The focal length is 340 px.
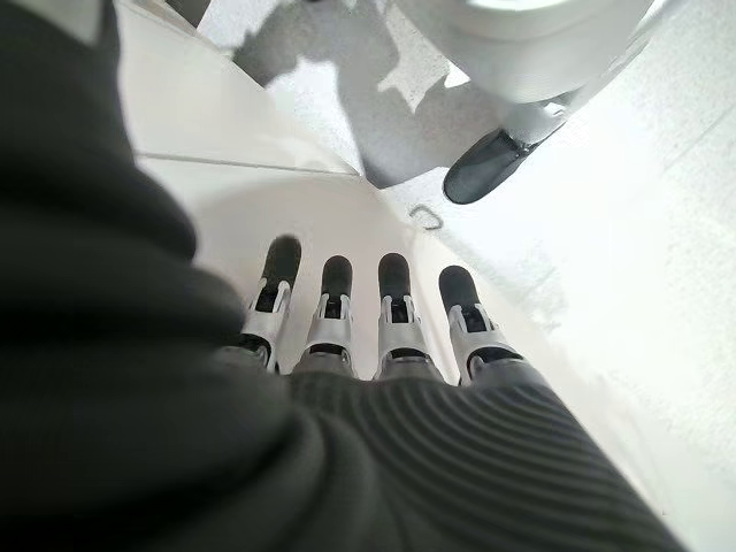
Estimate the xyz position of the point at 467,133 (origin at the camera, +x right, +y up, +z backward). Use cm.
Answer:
(18.4, 20.5, -48.8)

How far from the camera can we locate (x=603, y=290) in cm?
47.4

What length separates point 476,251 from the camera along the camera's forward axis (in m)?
0.52

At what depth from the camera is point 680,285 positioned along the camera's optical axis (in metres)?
0.44

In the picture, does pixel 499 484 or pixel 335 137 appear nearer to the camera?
pixel 499 484

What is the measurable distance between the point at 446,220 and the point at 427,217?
0.03m

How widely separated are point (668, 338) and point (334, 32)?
0.64 metres

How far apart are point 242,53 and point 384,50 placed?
0.764 feet

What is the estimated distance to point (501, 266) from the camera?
50.9cm

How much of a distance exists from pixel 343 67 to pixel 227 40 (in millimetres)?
206

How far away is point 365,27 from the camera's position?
1.630ft

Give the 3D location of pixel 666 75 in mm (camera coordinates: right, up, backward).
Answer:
(401, 247, -406)

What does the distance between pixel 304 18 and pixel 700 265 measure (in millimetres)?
647

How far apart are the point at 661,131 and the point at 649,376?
32.6 centimetres

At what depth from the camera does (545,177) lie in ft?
1.54

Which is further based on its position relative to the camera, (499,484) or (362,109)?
(362,109)

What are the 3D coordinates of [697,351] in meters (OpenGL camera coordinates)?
(0.483, -0.099, -0.449)

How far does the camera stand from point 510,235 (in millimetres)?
497

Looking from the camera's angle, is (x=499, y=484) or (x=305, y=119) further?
(x=305, y=119)

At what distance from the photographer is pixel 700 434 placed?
0.45 m

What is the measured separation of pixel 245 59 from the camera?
21.83 inches
